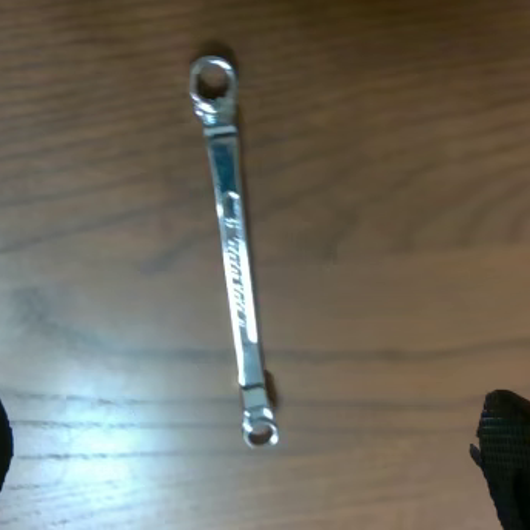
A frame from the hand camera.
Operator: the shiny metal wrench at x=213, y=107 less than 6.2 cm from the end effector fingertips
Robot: no
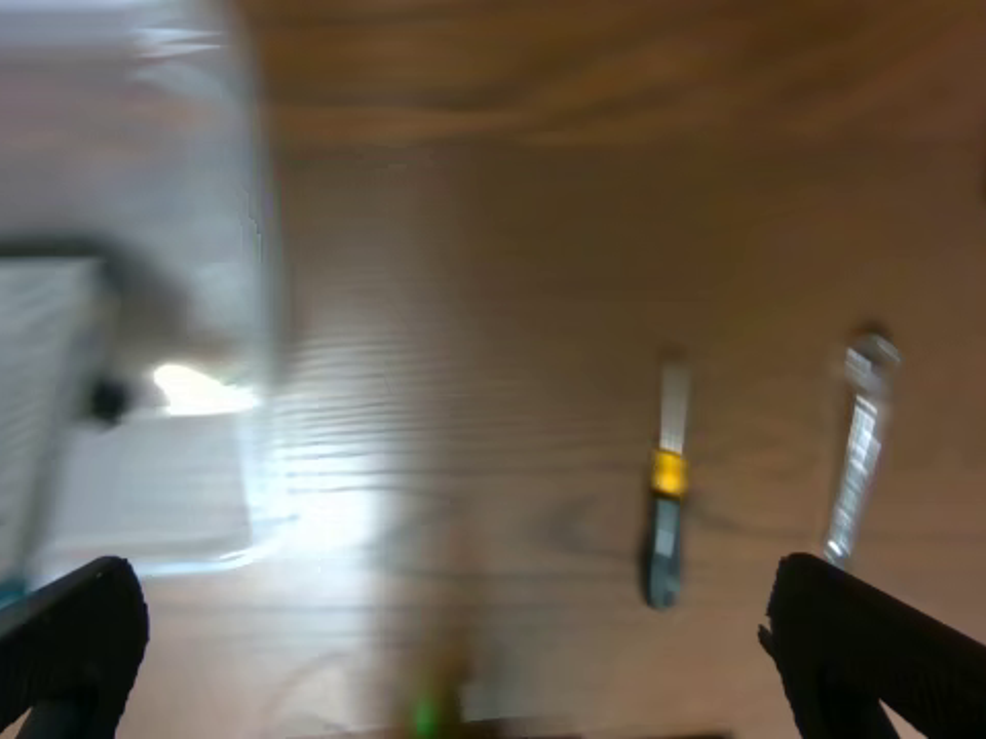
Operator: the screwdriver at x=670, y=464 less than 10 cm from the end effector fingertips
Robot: no
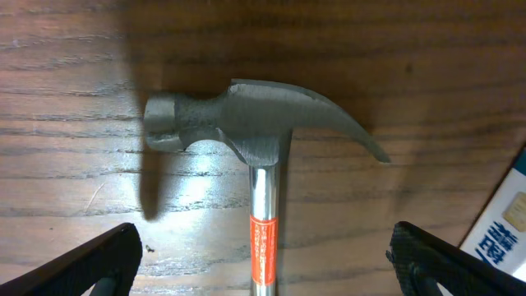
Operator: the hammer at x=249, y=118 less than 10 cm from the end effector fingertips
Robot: yes
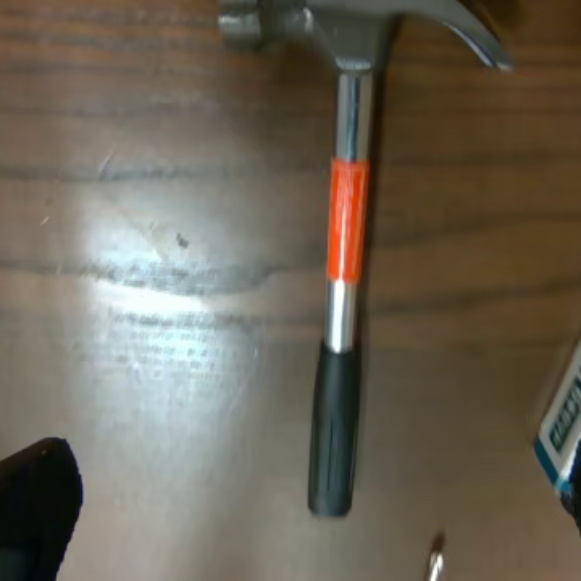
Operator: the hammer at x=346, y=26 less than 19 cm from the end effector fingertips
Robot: yes
